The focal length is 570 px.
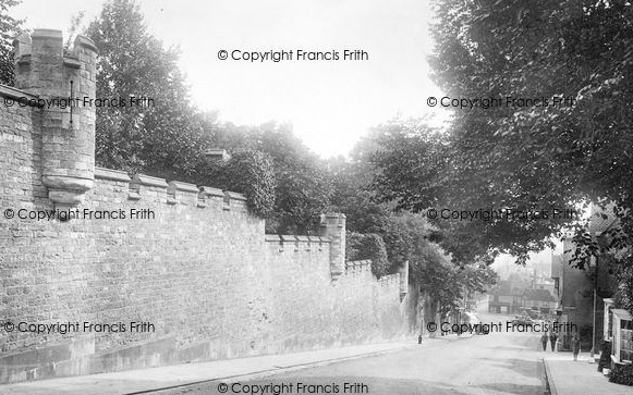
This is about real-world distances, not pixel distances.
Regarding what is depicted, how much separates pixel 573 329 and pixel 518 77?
32107 mm

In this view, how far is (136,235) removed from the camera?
45.0ft

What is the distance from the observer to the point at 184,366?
14.9 m

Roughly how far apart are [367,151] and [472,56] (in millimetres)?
40856

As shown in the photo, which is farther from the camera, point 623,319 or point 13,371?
point 623,319

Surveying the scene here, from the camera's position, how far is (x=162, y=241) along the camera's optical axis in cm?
1475

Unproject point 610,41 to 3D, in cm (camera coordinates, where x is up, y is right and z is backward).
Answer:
(297, 560, -1129)

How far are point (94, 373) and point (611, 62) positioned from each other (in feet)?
39.6

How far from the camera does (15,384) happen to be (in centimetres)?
1013

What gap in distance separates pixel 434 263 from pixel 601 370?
85.0 feet

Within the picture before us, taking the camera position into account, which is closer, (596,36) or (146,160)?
(596,36)

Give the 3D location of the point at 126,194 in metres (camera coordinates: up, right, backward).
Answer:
(0.08, -4.48, -13.38)

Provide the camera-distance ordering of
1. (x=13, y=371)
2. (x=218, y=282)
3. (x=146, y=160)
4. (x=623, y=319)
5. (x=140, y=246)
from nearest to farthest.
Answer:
(x=13, y=371) < (x=140, y=246) < (x=218, y=282) < (x=623, y=319) < (x=146, y=160)

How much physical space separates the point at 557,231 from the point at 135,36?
26.9 metres

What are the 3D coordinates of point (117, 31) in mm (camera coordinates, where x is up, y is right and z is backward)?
(9635, -11533, -33002)

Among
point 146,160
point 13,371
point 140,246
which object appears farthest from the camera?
point 146,160

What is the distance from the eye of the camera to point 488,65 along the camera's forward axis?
593 inches

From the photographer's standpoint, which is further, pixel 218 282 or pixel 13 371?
pixel 218 282

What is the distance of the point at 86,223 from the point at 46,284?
1598 millimetres

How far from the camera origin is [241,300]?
739 inches

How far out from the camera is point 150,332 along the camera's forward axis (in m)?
14.2

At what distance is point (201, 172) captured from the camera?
1983cm

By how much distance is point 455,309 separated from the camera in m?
53.7
